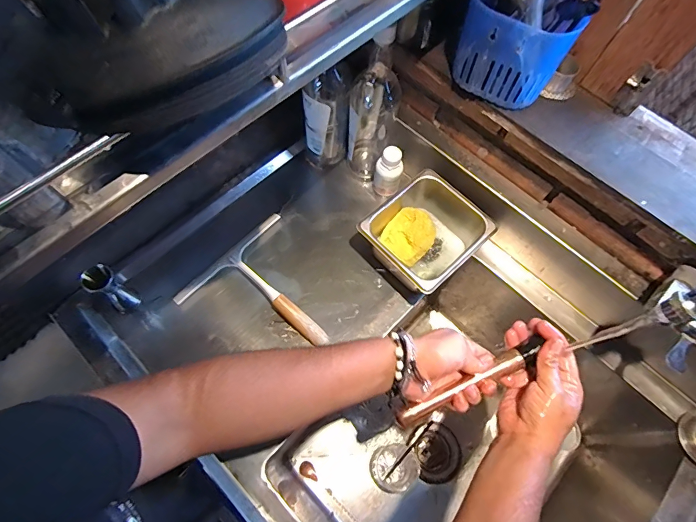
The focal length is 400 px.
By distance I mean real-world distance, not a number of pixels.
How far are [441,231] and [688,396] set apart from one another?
0.461 meters

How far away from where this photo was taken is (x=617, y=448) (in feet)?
2.406

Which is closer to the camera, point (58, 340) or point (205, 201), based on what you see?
point (205, 201)

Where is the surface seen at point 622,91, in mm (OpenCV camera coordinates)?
(374, -231, 542)

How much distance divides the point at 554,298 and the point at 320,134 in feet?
1.634

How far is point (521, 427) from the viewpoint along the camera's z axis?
442 millimetres

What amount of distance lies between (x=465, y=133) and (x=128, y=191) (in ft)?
1.759

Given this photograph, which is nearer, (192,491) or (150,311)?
(192,491)

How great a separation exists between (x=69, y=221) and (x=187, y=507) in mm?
300

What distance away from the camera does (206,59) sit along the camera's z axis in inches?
8.77

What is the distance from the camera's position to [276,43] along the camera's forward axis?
250 millimetres

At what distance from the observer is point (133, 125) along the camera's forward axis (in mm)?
245

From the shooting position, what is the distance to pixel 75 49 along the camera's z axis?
21.9 cm

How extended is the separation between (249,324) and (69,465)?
15.46 inches

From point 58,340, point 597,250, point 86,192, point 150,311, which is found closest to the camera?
point 86,192

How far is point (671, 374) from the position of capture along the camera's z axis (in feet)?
2.049

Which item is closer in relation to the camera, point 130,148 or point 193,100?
point 193,100

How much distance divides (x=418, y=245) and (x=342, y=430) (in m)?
0.452

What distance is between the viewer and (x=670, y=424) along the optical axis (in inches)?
25.33

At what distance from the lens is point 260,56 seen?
0.244 meters

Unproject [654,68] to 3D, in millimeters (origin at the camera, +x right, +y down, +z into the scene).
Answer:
(384, -241, 499)

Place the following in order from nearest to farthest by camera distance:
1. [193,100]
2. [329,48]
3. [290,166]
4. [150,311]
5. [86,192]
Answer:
[193,100], [86,192], [329,48], [150,311], [290,166]

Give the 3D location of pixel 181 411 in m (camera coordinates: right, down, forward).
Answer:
(-0.139, 0.126, 0.332)
